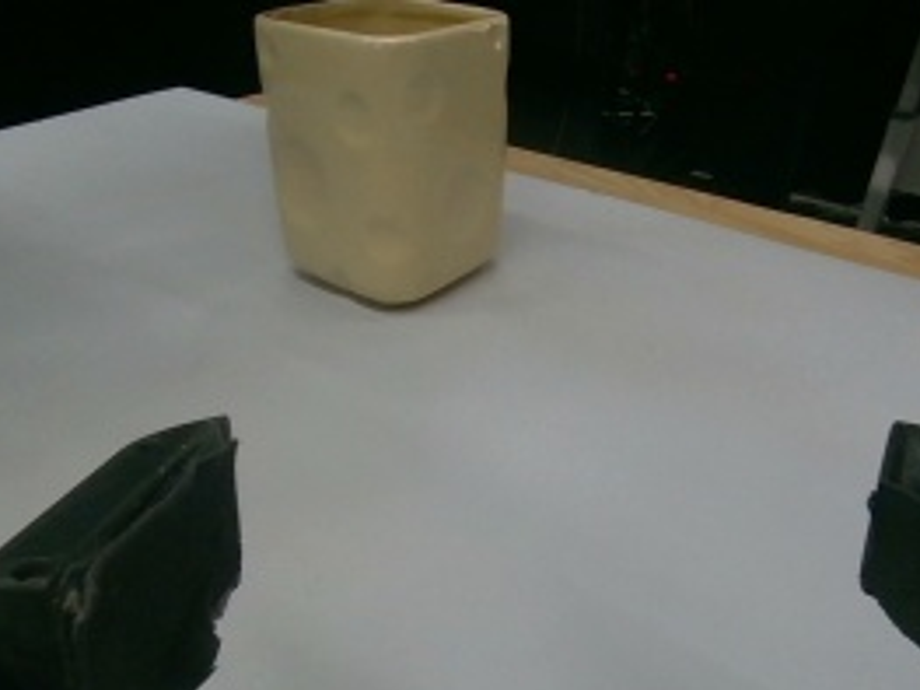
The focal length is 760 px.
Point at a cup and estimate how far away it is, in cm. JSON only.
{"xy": [386, 148], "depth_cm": 28.8}
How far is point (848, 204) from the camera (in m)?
1.646
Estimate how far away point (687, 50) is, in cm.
182.7
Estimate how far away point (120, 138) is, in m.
0.526
